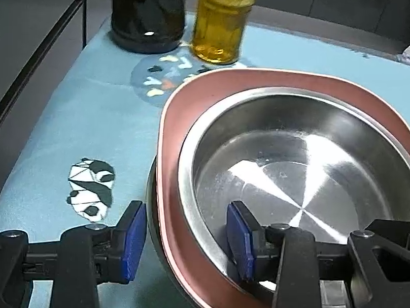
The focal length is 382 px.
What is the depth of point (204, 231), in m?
0.13
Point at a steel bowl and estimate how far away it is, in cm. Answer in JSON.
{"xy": [306, 167], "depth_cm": 19.7}
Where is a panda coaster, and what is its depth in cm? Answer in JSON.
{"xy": [91, 187], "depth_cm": 25.2}
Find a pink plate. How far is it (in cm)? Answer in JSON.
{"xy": [171, 131], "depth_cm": 16.9}
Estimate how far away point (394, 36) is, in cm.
155.8
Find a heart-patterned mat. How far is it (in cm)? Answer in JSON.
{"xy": [158, 78], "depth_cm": 35.6}
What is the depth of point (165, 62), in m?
0.38
